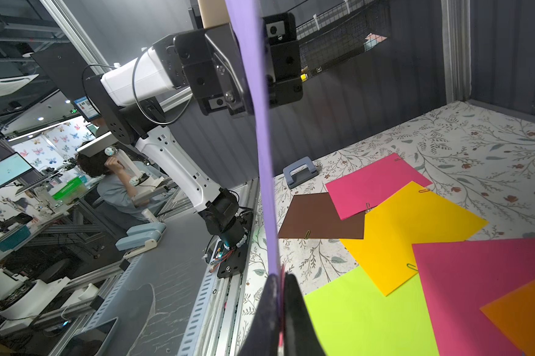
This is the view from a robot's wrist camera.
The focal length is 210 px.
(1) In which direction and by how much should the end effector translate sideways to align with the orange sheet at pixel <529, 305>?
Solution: Right by 0.289 m.
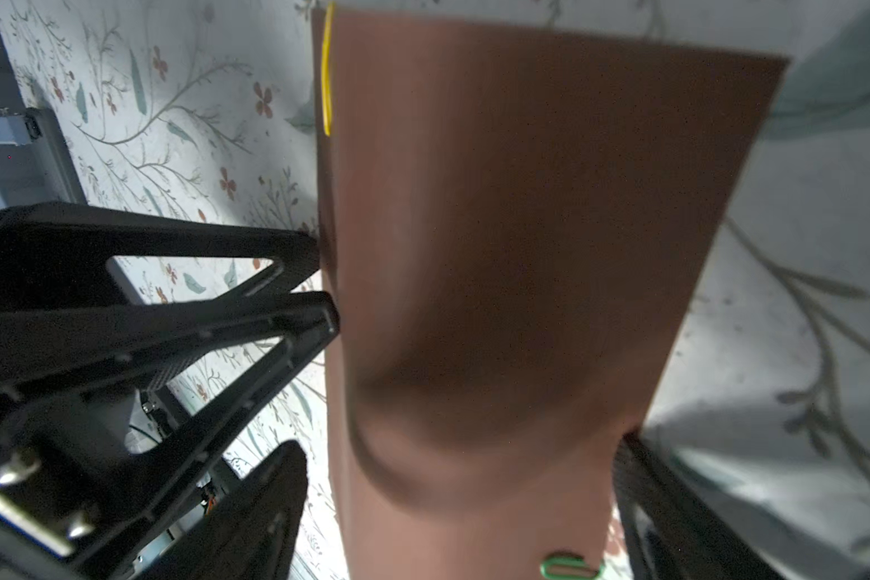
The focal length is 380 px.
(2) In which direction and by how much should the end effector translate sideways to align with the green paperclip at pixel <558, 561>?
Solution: Right by 0.027 m.
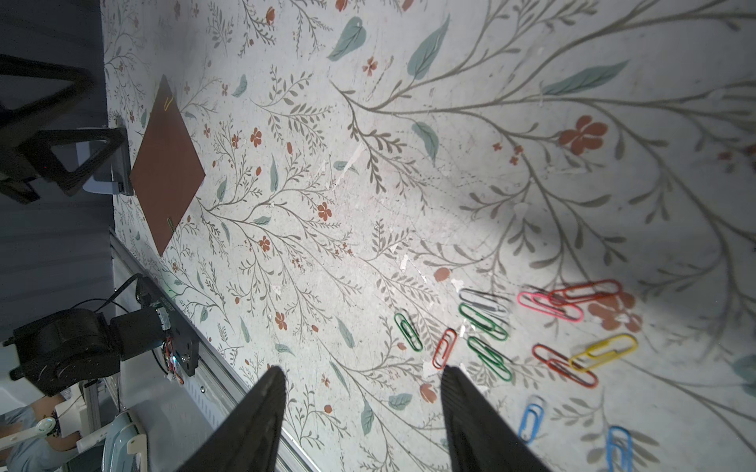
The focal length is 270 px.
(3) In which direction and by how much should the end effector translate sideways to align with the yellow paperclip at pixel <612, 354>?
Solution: Right by 0.113 m.
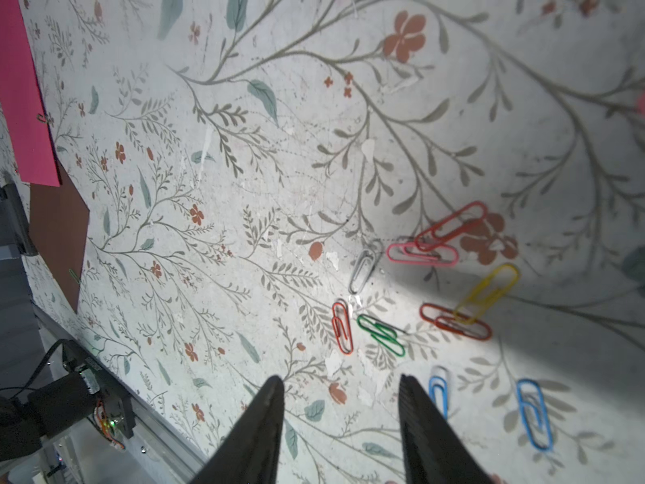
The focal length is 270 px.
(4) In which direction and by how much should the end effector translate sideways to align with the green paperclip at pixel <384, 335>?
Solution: Right by 0.019 m.
